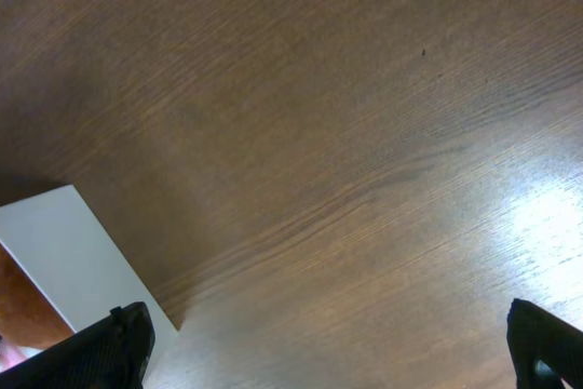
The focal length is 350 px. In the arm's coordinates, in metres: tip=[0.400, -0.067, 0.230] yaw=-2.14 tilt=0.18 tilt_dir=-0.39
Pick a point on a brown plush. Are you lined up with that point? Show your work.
Brown plush: pixel (25, 319)
Going straight down, the gripper lands at: (331, 167)
Gap right in the image: about -0.264 m
Gap up in the image: about -0.123 m
Image right, in the arm's axes = (cos(yaw), sin(yaw)) = (cos(-2.14), sin(-2.14)) = (-0.539, -0.842)
Image up, in the arm's axes = (-sin(yaw), cos(yaw)) = (0.842, -0.539)
Move = gap right * image right + gap up * image up = -0.264 * (-0.539, -0.842) + (-0.123) * (0.842, -0.539) = (0.039, 0.289) m
Goal = tip + move = (0.400, -0.067) + (0.039, 0.289) = (0.439, 0.222) m
Length of the move = sqrt(0.039^2 + 0.289^2) = 0.292 m
Lined up (within 0.02 m)? 0.292 >= 0.02, so no
